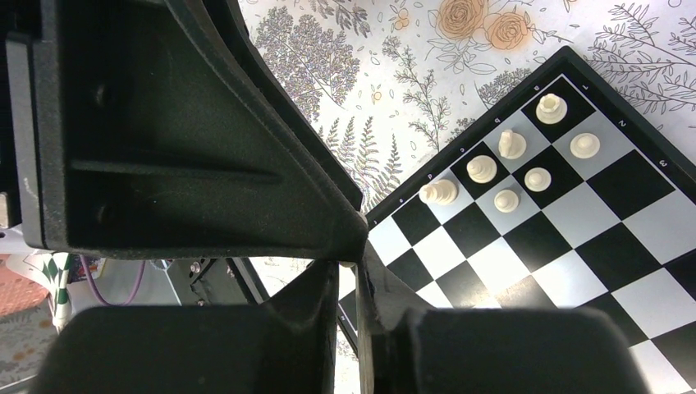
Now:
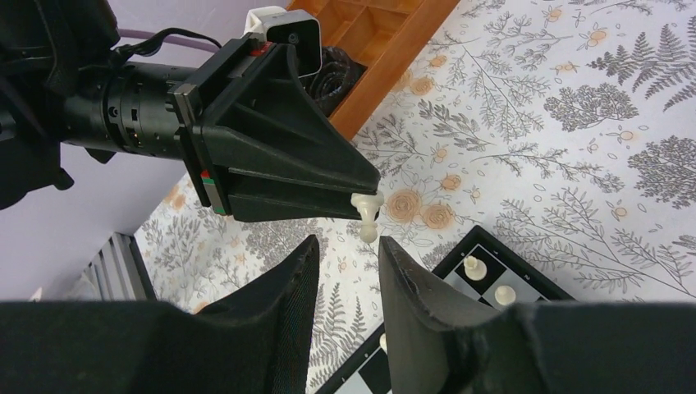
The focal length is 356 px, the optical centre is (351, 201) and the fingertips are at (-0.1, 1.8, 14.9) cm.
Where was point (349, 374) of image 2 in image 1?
[382, 217]
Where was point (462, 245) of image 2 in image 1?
[538, 74]
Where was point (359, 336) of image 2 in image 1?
[393, 177]
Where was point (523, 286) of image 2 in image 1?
[613, 134]
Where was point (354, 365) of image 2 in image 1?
[388, 209]
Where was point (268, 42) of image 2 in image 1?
out of view
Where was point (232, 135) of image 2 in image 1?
out of view
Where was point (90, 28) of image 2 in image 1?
out of view
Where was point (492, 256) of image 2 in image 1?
[579, 92]
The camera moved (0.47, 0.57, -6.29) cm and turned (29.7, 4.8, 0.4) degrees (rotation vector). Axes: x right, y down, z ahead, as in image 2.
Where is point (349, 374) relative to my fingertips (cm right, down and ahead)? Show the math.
In image 1: (382, 217)
Lens distortion: small
Without the rotation = (382, 217) rotated by (-29.7, -4.8, -0.4) degrees = (355, 425)
Parallax in y = 425 − 374 = 51 px
Pixels from centre = 425 − 201 = 224 px
Depth = (focal length × move down − pixels from centre × move ahead) / parallax = (356 × 0.57 − 224 × (-6.29)) / 51 = (202.92 − (-1408.96)) / 51 = 1611.88 / 51 = 31.6 cm
Right of the camera = (x − centre x) × depth / focal length = (349 − 351) × 31.6 / 356 = -0.2 cm
Down from the camera = (y − centre y) × depth / focal length = (374 − 201) × 31.6 / 356 = 15.4 cm
Offset = (right, down, depth) − fingertips = (-0.2, 15.4, 31.6) − (-0.1, 1.8, 14.9) = (-0.1, 13.6, 16.7) cm
Between the fingers? no
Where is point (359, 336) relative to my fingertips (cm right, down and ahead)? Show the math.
In image 1: (393, 177)
Lens distortion: small
Without the rotation = (393, 177) rotated by (-29.7, -4.8, -0.4) degrees = (366, 373)
Parallax in y = 373 − 336 = 37 px
Pixels from centre = 373 − 201 = 172 px
Depth = (focal length × move down − pixels from centre × move ahead) / parallax = (356 × 0.57 − 172 × (-6.29)) / 37 = (202.92 − (-1081.88)) / 37 = 1284.8 / 37 = 34.7 cm
Right of the camera = (x − centre x) × depth / focal length = (359 − 351) × 34.7 / 356 = 0.8 cm
Down from the camera = (y − centre y) × depth / focal length = (336 − 201) × 34.7 / 356 = 13.2 cm
Offset = (right, down, depth) − fingertips = (0.8, 13.2, 34.7) − (-0.1, 1.8, 14.9) = (0.9, 11.4, 19.8) cm
Between the fingers? no
